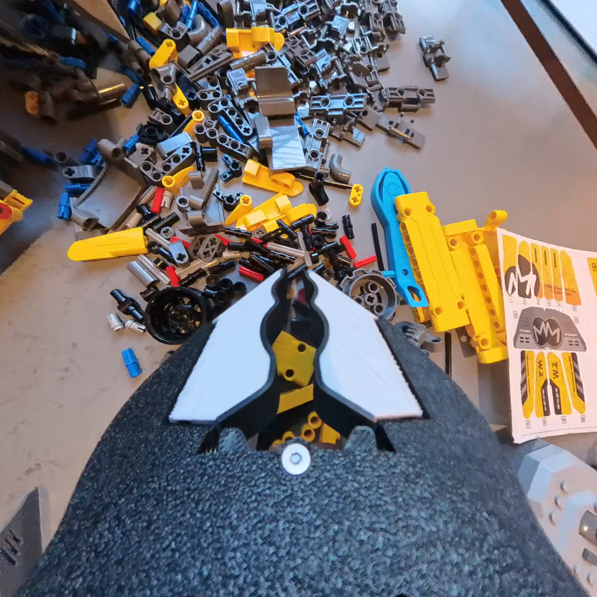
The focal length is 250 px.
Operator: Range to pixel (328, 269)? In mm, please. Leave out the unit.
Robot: 160
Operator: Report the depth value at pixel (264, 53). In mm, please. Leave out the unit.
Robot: 163
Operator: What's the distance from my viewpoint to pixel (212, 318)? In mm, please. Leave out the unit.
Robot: 143
